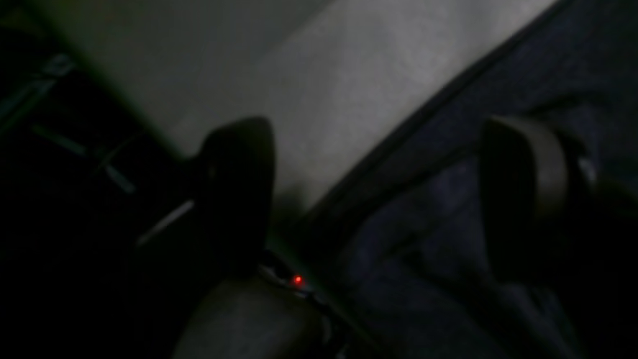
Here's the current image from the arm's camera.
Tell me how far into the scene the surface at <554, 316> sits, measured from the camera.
183 mm
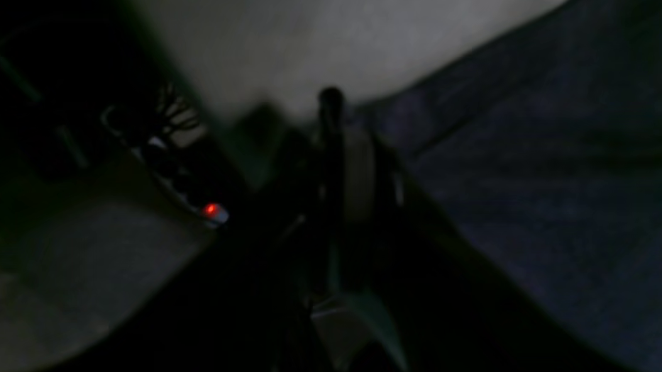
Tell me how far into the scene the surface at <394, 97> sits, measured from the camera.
145 mm
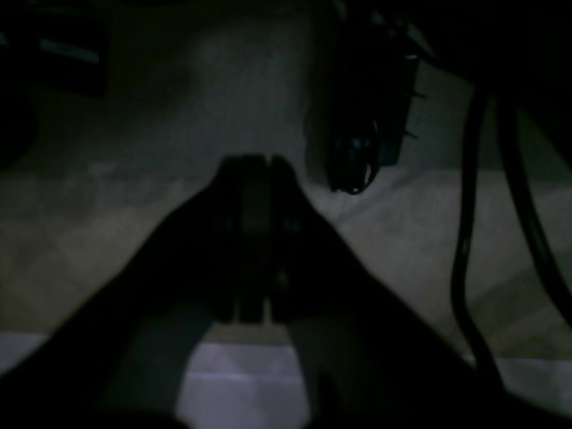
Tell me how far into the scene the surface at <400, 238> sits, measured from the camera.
863 mm
